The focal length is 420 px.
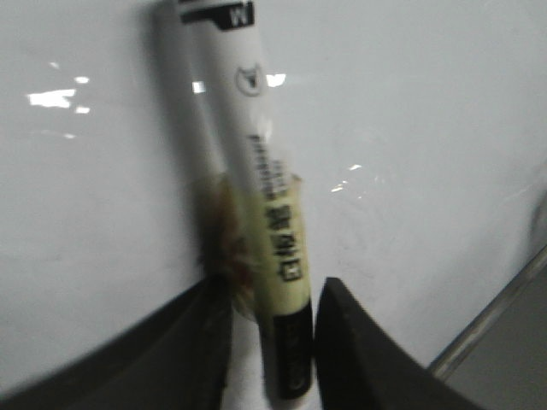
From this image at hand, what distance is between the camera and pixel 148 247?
0.098 meters

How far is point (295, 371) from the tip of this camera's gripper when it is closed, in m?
0.021

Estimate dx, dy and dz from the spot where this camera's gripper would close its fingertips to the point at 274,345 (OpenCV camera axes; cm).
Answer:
(0.1, 0.3, -2.0)

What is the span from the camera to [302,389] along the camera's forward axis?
10.1cm

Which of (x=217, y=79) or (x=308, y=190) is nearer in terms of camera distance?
(x=217, y=79)

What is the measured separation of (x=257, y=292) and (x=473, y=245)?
19.3 centimetres

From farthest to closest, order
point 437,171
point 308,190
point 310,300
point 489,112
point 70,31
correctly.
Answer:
point 489,112 > point 437,171 > point 308,190 > point 310,300 > point 70,31

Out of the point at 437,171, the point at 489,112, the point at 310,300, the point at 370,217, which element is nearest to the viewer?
the point at 310,300

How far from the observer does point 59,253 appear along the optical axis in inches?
3.33

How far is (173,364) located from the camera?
0.075 m

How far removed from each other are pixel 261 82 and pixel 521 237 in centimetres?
29.6

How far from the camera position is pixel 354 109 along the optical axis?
13.7 centimetres

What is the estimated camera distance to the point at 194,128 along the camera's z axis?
9.7 cm

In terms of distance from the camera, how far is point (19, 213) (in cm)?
7.8

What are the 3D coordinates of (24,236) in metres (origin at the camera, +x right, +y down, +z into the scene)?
(-0.046, 0.009, 0.079)

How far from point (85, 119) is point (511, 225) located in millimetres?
283

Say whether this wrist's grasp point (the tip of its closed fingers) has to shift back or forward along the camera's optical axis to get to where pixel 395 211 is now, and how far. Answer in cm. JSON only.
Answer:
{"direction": "forward", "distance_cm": 5.7}

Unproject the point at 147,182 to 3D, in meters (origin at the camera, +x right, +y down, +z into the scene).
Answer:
(-0.028, -0.001, 0.093)

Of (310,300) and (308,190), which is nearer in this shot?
(310,300)

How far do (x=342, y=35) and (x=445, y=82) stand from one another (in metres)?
0.070

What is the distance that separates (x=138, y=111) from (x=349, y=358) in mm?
64

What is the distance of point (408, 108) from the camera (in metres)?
0.159

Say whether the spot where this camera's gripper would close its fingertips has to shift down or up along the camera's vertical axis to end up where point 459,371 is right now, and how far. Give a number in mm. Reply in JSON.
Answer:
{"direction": "down", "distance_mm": 92}

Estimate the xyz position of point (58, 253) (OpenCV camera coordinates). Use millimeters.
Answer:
(-43, 13, 84)

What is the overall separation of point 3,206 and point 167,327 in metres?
0.050

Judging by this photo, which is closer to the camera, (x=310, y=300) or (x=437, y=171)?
(x=310, y=300)

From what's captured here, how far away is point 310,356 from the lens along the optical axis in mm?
101
